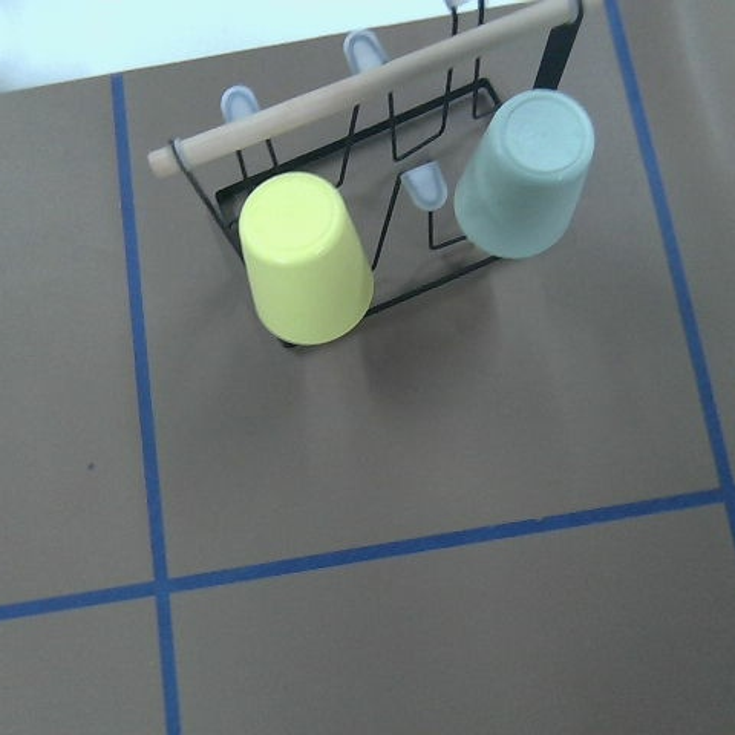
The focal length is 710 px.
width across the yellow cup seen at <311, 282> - 65 mm
